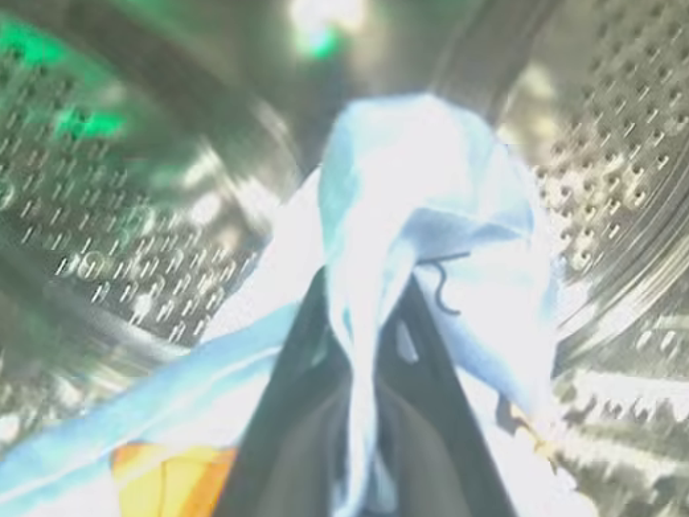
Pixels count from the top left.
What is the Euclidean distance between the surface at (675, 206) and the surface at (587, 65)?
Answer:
about 11.0 cm
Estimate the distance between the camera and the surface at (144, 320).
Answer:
about 41.4 cm
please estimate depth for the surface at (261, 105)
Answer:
about 35.7 cm
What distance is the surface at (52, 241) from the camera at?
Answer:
about 39.6 cm
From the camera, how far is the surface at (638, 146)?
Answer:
about 38.3 cm
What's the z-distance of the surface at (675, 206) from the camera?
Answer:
about 39.5 cm
